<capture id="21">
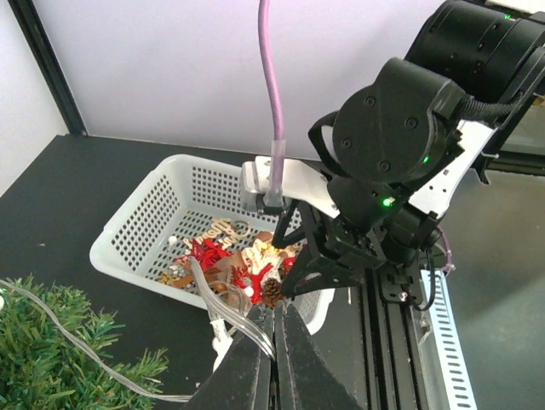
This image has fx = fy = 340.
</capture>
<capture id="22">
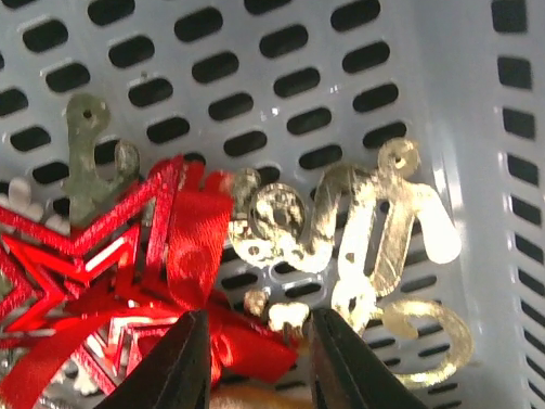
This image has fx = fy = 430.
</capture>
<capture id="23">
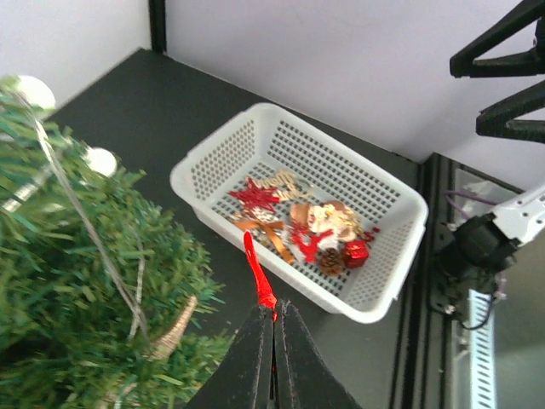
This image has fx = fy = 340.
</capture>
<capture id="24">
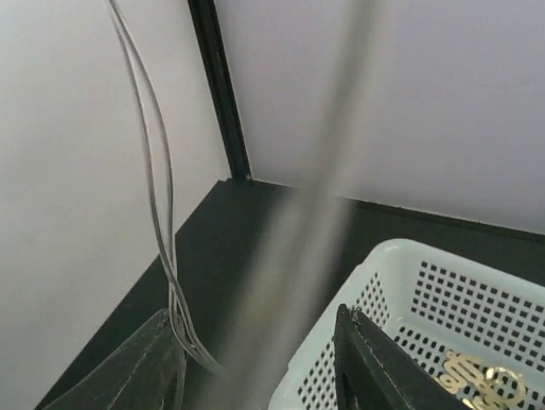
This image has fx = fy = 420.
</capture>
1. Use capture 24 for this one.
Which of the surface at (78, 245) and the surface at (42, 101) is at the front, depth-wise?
the surface at (42, 101)
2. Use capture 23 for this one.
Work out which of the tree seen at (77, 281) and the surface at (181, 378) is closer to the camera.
Looks like the tree seen at (77, 281).
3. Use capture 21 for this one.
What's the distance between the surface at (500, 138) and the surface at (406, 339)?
That's roughly 0.509 metres.
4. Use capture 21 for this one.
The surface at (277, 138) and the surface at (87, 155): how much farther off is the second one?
The surface at (87, 155) is 0.536 metres farther back.
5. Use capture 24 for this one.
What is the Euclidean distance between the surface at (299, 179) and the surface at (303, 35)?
About 0.282 metres.
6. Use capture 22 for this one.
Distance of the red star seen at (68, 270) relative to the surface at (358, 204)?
roughly 0.074 metres
